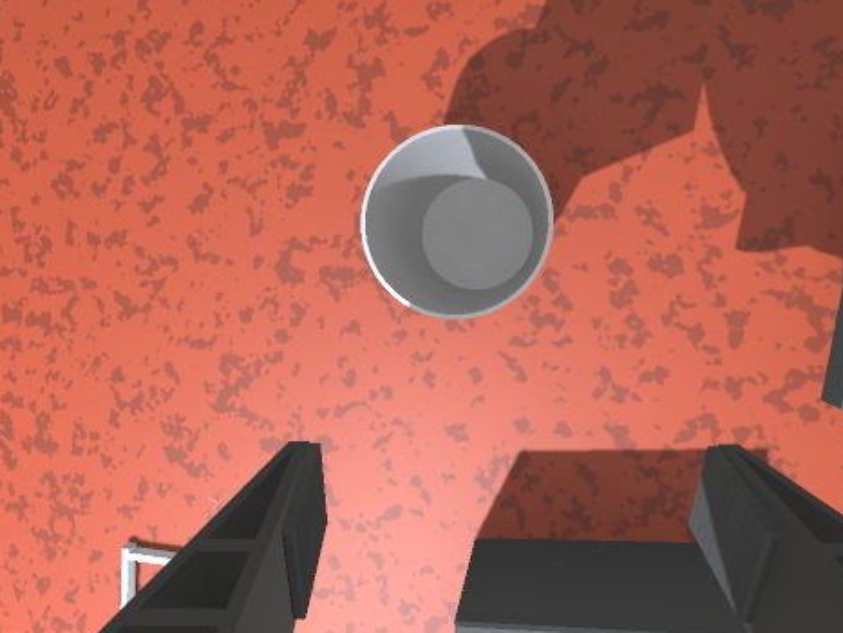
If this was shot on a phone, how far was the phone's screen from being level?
roughly 14°
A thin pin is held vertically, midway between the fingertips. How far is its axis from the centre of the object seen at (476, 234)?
roughly 5 centimeters
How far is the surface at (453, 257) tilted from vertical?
roughly 90°
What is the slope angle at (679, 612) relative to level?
roughly 90°
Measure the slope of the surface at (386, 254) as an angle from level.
roughly 87°
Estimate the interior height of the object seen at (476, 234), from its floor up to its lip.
roughly 4 centimeters
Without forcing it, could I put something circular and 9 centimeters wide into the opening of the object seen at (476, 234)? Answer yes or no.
no
